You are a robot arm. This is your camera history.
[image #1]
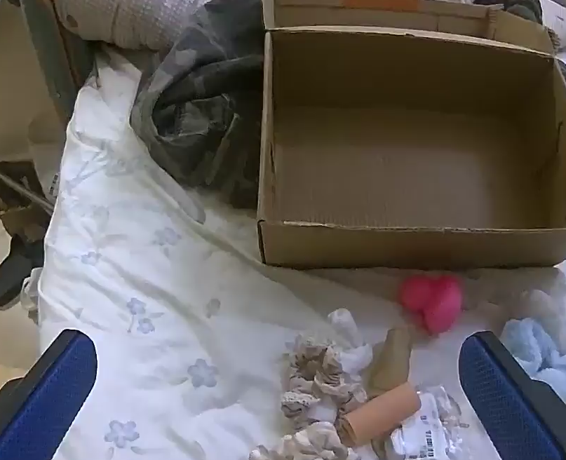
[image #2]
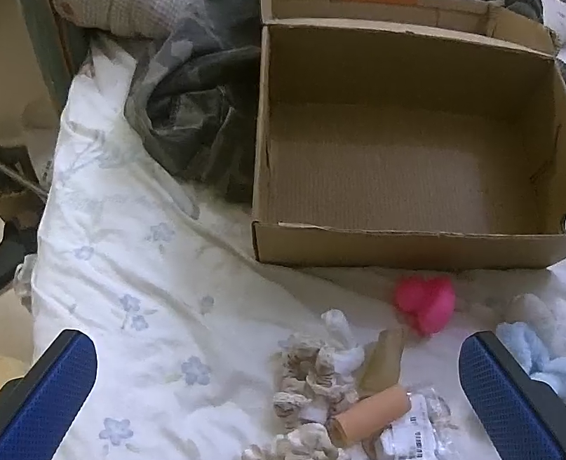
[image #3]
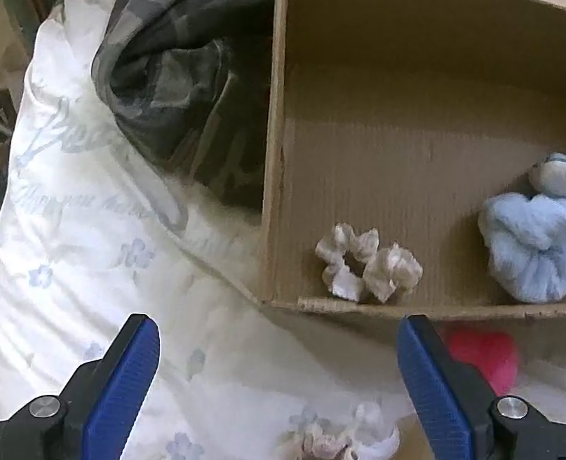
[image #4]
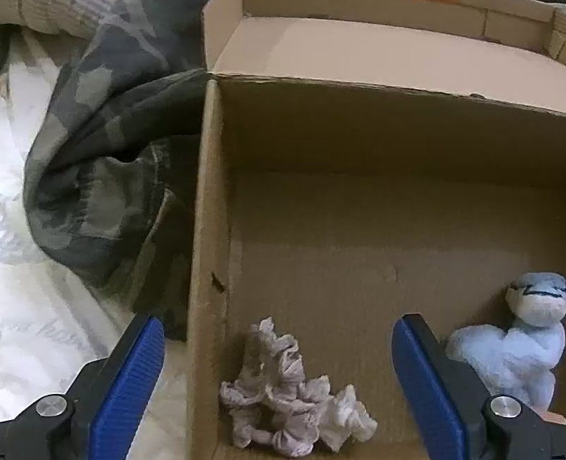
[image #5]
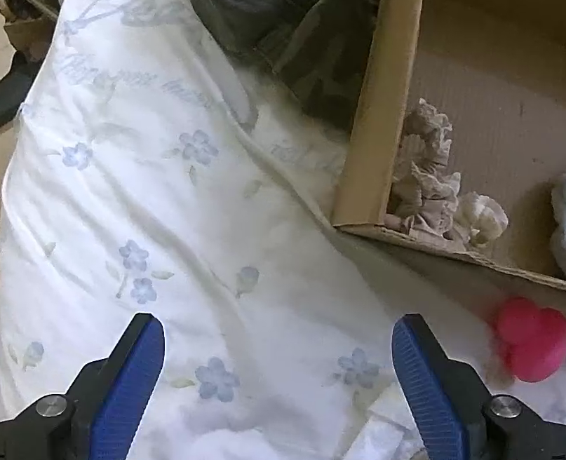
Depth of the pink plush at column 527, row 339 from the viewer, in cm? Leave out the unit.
21.0
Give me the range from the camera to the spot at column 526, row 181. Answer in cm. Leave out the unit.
25.1
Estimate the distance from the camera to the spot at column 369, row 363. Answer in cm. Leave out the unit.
21.8
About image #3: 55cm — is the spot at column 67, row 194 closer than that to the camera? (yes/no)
Yes.
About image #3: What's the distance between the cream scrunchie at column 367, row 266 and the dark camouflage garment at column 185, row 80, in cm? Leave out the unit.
17.3
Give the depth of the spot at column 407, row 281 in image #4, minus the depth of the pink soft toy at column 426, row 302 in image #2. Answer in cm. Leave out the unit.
-4.1
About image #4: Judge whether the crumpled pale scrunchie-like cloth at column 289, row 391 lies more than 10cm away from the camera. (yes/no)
Yes.
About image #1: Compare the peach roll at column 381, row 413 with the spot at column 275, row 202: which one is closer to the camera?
peach roll at column 381, row 413
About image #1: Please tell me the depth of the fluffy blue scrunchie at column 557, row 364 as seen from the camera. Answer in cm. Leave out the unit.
26.0
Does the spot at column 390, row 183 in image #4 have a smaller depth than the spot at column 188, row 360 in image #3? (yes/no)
No.
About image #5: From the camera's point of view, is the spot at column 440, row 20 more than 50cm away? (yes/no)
No.
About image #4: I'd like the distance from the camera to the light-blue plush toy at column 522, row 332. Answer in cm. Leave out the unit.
21.8
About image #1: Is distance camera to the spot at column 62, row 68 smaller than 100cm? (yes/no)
Yes.
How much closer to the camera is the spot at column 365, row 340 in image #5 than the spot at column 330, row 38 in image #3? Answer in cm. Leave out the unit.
5.0
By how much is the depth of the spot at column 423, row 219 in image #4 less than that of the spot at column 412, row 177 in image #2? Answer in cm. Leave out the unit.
11.9
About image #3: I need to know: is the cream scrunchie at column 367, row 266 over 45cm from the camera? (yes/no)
No.
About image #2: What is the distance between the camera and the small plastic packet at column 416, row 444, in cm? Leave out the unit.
25.1
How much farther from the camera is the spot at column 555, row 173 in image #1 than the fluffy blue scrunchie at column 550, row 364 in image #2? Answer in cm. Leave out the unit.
8.6
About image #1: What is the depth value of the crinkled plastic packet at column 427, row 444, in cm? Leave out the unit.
24.5
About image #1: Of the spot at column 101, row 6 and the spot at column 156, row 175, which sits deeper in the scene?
spot at column 101, row 6
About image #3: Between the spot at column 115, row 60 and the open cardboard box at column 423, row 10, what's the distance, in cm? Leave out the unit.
20.0
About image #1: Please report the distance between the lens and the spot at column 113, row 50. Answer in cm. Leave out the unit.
59.0
